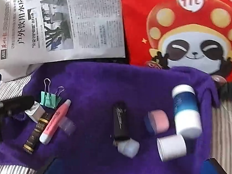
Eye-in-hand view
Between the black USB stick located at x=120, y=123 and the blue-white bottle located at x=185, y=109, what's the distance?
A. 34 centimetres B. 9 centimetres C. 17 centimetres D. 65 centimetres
B
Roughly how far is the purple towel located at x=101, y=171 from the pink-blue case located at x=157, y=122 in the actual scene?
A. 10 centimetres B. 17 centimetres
A
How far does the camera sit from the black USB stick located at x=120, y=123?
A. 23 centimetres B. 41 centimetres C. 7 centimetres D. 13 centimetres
A
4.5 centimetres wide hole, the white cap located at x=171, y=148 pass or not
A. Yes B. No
A
